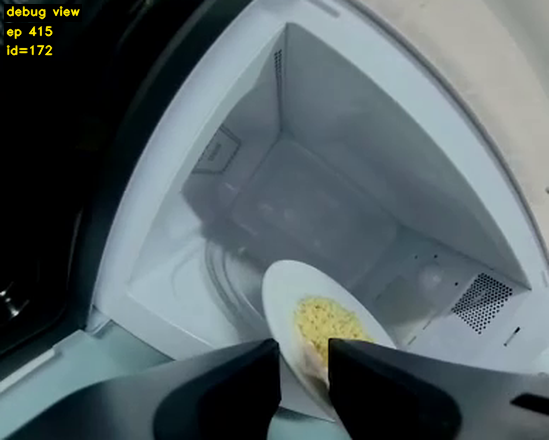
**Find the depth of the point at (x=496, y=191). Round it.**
9 cm.

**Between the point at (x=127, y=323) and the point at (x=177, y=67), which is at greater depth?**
The point at (x=127, y=323).

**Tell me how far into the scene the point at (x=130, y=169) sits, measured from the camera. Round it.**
9 cm.

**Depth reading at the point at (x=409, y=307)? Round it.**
24 cm.

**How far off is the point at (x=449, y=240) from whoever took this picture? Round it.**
21 cm.

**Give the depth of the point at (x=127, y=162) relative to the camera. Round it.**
9 cm.

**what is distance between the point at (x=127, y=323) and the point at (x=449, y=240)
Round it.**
34 cm.

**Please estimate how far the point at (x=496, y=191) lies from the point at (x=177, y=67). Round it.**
18 cm.

